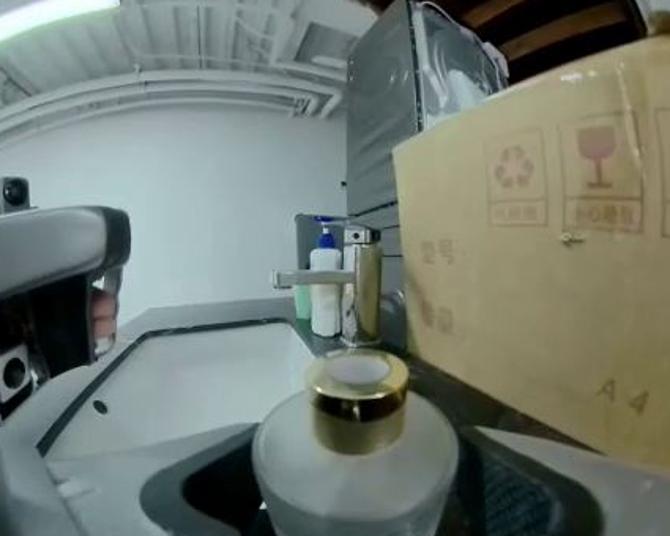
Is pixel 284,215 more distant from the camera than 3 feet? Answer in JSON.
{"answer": true}
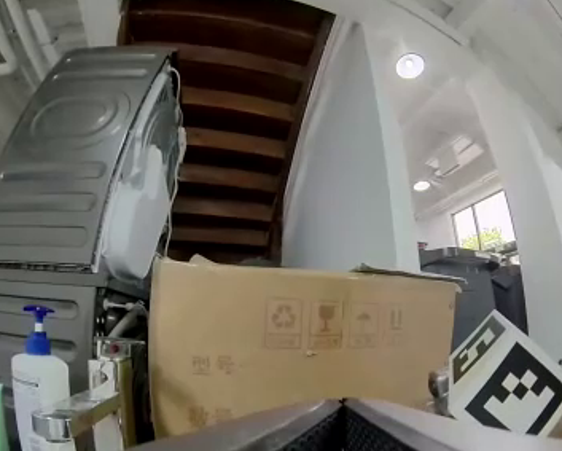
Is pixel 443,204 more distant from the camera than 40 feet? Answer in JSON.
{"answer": false}
